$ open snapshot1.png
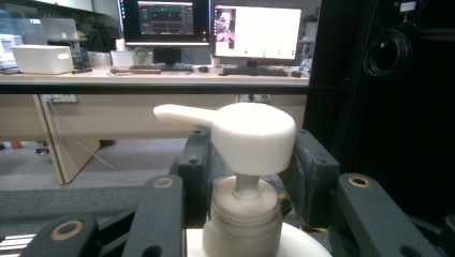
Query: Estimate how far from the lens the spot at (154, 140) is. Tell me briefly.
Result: Estimated at 2.19 metres.
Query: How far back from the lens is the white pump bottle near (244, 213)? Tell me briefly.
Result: Approximately 0.09 metres.
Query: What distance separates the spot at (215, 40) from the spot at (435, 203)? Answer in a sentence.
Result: I get 1.44 metres.
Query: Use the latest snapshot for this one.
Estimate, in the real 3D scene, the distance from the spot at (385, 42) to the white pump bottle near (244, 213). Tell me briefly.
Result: approx 1.02 metres
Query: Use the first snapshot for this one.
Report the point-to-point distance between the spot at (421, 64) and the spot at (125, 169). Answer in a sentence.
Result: It's about 1.81 metres.
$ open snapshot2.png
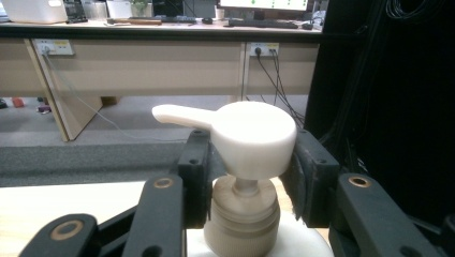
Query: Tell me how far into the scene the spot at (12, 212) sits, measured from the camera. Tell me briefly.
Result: Estimated at 0.34 metres.
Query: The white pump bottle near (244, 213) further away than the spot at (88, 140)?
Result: No
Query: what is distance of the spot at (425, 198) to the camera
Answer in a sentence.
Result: The camera is 0.94 metres from the spot at (425, 198).
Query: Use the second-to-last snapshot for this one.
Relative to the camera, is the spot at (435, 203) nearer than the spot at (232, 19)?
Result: Yes
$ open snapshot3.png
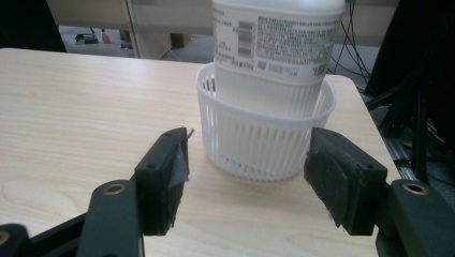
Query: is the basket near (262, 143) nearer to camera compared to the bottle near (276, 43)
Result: No
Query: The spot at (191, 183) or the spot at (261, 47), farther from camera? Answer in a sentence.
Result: The spot at (191, 183) is further away.
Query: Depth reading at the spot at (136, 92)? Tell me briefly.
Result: Maybe 0.40 metres.
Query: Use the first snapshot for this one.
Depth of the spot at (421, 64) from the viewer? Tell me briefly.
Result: 0.83 metres or so.
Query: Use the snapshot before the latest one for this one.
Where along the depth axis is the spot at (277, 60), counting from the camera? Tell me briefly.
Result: 1.42 metres or so.
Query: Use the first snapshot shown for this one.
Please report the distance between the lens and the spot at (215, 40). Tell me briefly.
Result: About 1.60 metres from the camera.
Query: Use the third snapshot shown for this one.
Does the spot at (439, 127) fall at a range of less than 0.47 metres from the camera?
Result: No
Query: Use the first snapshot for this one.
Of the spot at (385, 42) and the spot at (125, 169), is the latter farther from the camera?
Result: Yes
